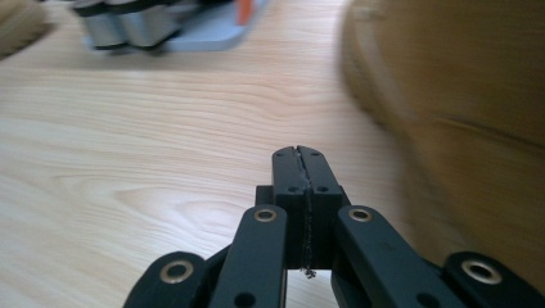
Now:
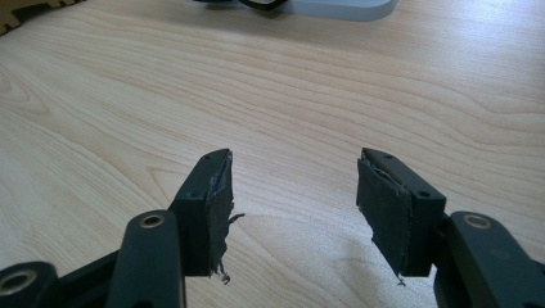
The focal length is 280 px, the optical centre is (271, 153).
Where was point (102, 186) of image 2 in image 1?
[9, 201]
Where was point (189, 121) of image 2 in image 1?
[86, 140]
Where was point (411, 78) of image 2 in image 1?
[247, 84]
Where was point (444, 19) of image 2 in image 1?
[273, 42]
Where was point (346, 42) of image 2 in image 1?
[207, 67]
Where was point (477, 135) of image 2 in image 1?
[281, 112]
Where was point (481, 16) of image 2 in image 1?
[296, 37]
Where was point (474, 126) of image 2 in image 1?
[280, 107]
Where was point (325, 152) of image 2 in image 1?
[183, 142]
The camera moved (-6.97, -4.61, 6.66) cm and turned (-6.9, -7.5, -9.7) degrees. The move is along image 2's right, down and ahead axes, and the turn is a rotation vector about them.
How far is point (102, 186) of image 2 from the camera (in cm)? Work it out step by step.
Same point in image 1: (9, 201)
Lens distortion: small
Corrected for the turn = (9, 201) rotated by (6.9, 7.5, 9.7) degrees = (70, 127)
Parallax in y = 127 - 186 = -59 px
Pixels from centre = 127 - 153 = -26 px
Depth = (focal length × move down - pixels from centre × move ahead) / parallax = (280 × (-4.61) - (-26) × 6.66) / (-59) = (-1290.8 - (-173.16)) / (-59) = -1117.64 / (-59) = 18.9 cm
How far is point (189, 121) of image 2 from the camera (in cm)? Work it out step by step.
Same point in image 1: (86, 140)
Lens distortion: small
Corrected for the turn = (86, 140) rotated by (6.9, 7.5, 9.7) degrees = (139, 82)
Parallax in x = 139 - 189 = -50 px
Pixels from centre = 139 - 271 = -132 px
Depth = (focal length × move right - pixels from centre × move ahead) / parallax = (280 × (-6.97) - (-132) × 6.66) / (-50) = (-1951.6 - (-879.12)) / (-50) = -1072.48 / (-50) = 21.4 cm
